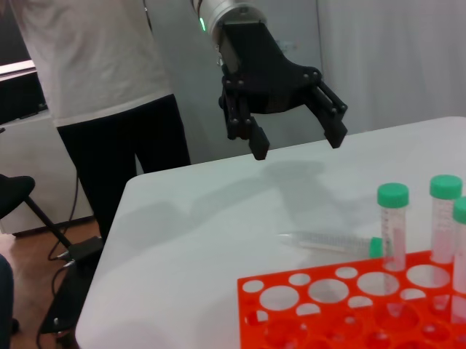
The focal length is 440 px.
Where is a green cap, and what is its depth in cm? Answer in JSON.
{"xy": [392, 194], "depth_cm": 31.5}
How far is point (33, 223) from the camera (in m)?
2.170
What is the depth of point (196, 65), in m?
1.849
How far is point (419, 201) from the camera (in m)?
0.557
